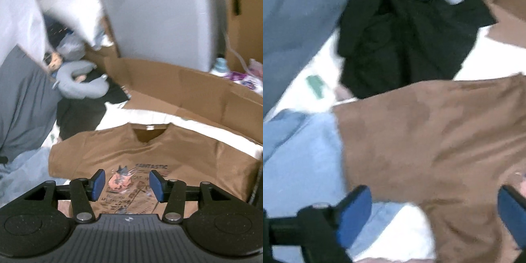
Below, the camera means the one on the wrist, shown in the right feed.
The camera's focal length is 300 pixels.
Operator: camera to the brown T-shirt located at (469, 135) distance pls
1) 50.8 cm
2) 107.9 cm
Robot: 1
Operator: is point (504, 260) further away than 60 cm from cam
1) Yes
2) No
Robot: 2
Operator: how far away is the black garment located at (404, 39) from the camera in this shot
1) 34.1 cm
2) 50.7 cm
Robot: 2
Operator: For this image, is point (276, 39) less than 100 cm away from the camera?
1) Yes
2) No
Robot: 1
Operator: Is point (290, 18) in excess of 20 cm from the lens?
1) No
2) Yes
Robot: 2
